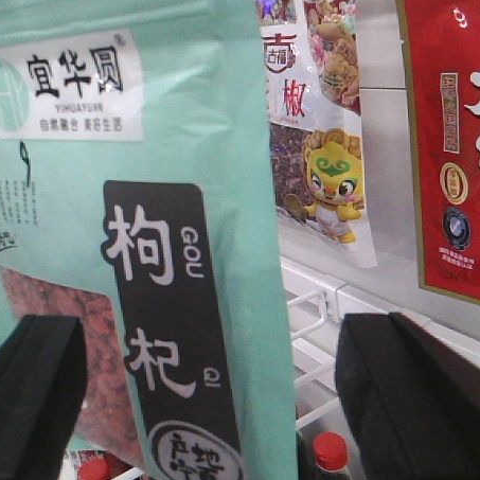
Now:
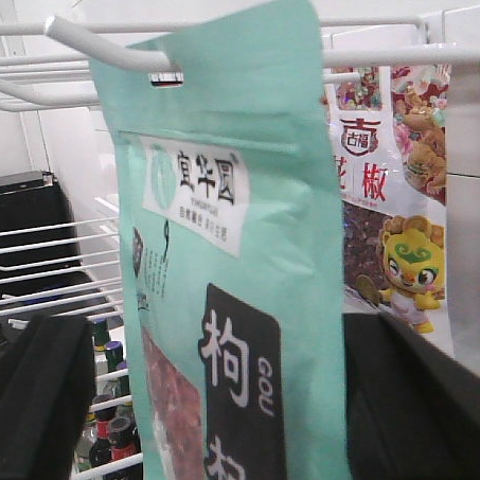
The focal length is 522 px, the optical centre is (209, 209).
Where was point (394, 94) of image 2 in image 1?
[306, 4]
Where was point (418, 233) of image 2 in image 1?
[336, 146]
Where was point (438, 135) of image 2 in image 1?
[349, 42]
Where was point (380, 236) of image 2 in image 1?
[303, 153]
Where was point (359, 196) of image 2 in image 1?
[282, 115]
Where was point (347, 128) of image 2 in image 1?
[266, 45]
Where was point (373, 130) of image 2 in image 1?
[290, 45]
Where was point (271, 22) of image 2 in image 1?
out of view
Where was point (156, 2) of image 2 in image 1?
out of view
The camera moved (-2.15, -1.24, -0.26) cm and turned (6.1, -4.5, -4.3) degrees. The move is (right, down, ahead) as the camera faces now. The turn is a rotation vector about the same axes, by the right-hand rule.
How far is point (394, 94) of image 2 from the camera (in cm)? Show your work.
Same point in image 1: (306, 4)
Lens distortion: small
With the camera's turn undone = (306, 4) rotated by (-6.1, 4.5, 4.3) degrees = (358, 72)
Disparity in x = 358 - 394 = -36 px
Pixels from centre = 358 - 209 = 149 px
Depth = (focal length * move right - pixels from centre * move ahead) / disparity = (522 * (-2.15) - 149 * (-0.26)) / (-36) = (-1122.3 - (-38.74)) / (-36) = -1083.56 / (-36) = 30.1 cm
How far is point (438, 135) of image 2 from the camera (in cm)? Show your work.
Same point in image 1: (349, 42)
Lens distortion: small
With the camera's turn undone = (349, 42) rotated by (-6.1, 4.5, 4.3) degrees = (400, 110)
Disparity in x = 400 - 438 = -38 px
Pixels from centre = 400 - 209 = 191 px
Depth = (focal length * move right - pixels from centre * move ahead) / disparity = (522 * (-2.15) - 191 * (-0.26)) / (-38) = (-1122.3 - (-49.66)) / (-38) = -1072.64 / (-38) = 28.2 cm
